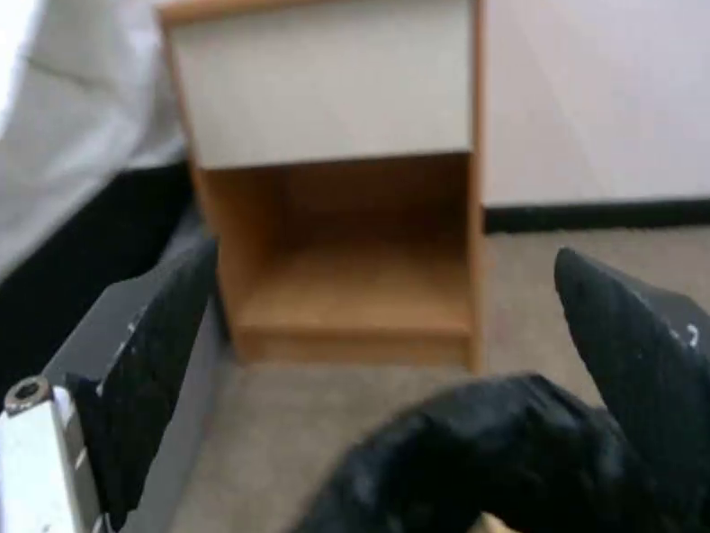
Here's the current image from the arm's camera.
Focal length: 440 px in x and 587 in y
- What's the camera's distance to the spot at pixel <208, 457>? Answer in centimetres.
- 63.3 centimetres
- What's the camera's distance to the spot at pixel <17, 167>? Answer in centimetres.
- 35.3 centimetres
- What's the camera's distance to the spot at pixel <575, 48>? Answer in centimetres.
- 76.3 centimetres
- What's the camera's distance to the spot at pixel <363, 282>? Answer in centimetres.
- 76.6 centimetres
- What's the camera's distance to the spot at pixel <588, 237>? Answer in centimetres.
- 90.0 centimetres
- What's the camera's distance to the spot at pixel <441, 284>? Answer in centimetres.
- 73.8 centimetres
